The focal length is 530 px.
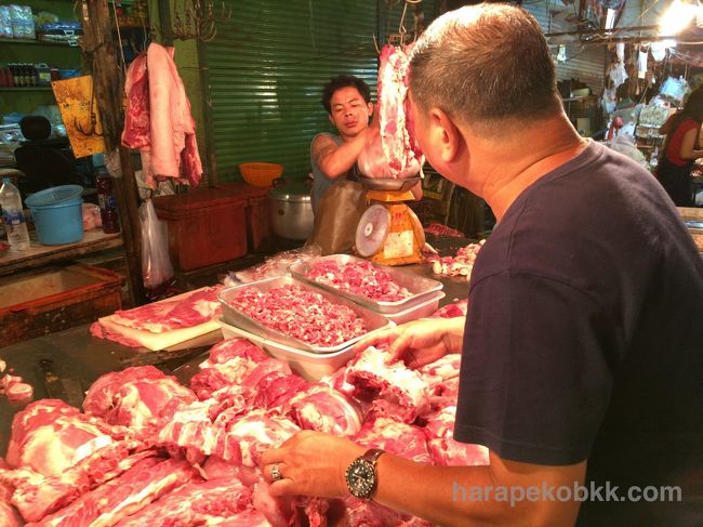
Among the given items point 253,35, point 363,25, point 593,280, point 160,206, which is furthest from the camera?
point 363,25

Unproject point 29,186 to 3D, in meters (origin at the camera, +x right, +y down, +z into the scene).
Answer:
(-4.34, -1.04, 7.14)

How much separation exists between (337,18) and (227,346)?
289 inches

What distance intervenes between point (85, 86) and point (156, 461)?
3172 millimetres

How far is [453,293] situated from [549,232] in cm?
220

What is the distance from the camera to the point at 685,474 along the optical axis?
1307mm

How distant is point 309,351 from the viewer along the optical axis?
86.2 inches

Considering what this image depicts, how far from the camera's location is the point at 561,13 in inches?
459

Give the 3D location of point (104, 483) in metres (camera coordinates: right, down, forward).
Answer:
(-0.81, 0.72, 1.74)

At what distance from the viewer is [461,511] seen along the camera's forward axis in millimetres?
1164

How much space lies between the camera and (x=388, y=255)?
358 cm

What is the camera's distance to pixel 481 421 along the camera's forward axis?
3.64 ft

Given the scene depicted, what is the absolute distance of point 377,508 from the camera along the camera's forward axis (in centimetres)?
156

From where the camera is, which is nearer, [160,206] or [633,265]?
[633,265]

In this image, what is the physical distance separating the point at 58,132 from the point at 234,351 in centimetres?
794

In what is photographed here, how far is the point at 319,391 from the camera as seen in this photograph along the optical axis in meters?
1.96

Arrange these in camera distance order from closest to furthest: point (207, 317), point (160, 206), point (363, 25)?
point (207, 317) → point (160, 206) → point (363, 25)

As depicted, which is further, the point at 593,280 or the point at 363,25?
the point at 363,25

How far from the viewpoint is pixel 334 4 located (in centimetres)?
826

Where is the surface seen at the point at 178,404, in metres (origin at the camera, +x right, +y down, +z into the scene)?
(-0.64, 0.52, 1.97)

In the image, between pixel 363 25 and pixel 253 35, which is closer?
pixel 253 35

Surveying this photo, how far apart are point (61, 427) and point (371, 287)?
5.05 ft

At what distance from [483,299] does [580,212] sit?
0.26 meters
